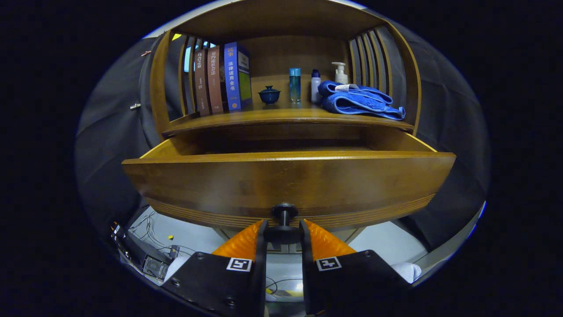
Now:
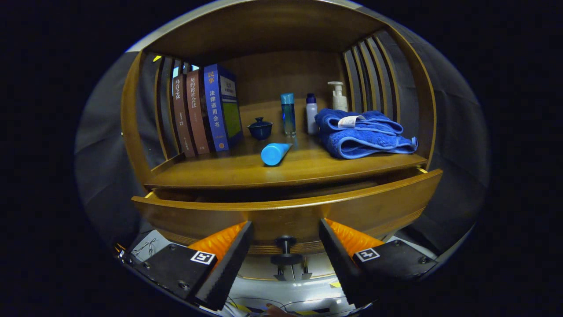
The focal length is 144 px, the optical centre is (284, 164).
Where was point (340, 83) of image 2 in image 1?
[343, 64]
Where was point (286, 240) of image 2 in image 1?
moved
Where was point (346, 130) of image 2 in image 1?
[341, 93]
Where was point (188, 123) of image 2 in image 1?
[206, 87]
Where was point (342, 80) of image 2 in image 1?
[345, 62]
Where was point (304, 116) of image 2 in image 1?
[309, 88]
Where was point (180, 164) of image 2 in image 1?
[196, 119]
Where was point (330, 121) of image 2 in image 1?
[328, 86]
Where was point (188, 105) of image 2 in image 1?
[208, 72]
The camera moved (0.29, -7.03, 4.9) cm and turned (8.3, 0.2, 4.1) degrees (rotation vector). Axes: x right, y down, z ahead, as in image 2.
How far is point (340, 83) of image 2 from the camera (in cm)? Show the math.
Match in image 1: (343, 64)
Lens distortion: too large to triangulate
Depth ≈ 32.9 cm
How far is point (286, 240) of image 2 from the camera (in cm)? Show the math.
Match in image 1: it moved, so can't triangulate
Depth ≈ 12.3 cm
